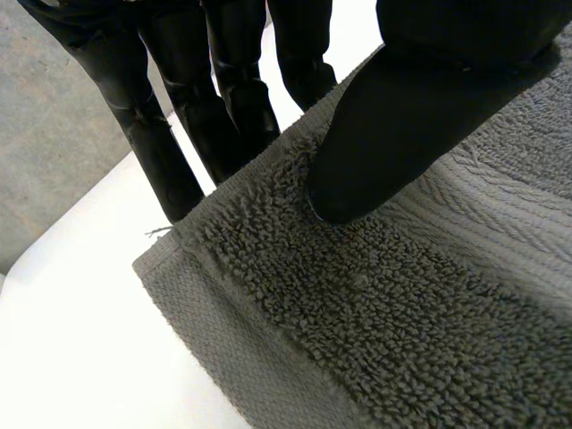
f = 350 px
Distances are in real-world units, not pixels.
how far is it the spot at <82, 245> to the spot at <8, 253>
0.178 m
From this vantage point, how far off is the spot at <82, 245>?
0.482 m
What's nearer the camera in this picture, the spot at <21, 70> or the spot at <83, 194>?
The spot at <21, 70>
Kindly provide the distance between the spot at <14, 158> and the spot at <83, 194>.
0.104 m
If I drew a straight line from the spot at <105, 173> to the spot at <21, 70>, how long would it be?
0.178 m
What depth does the camera see the spot at <14, 158> at?
0.517 m
the depth at the spot at <105, 173>?
0.585 m
